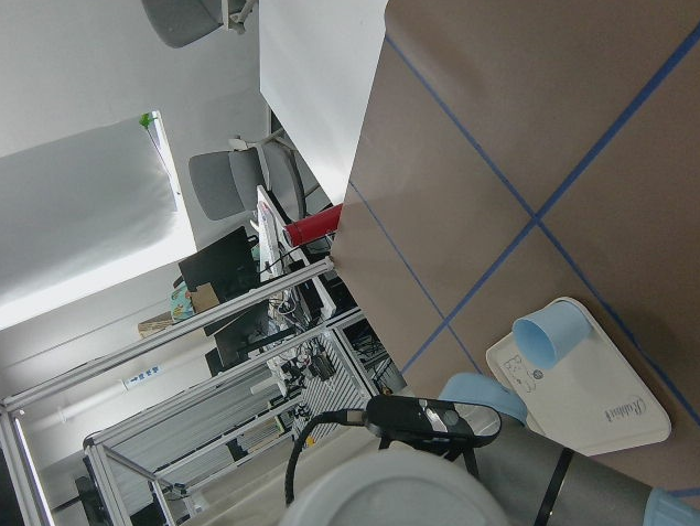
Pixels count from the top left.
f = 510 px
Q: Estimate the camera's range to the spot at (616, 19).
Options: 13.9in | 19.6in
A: 19.6in
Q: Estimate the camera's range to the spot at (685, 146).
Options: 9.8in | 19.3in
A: 19.3in
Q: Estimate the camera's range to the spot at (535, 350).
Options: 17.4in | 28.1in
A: 28.1in
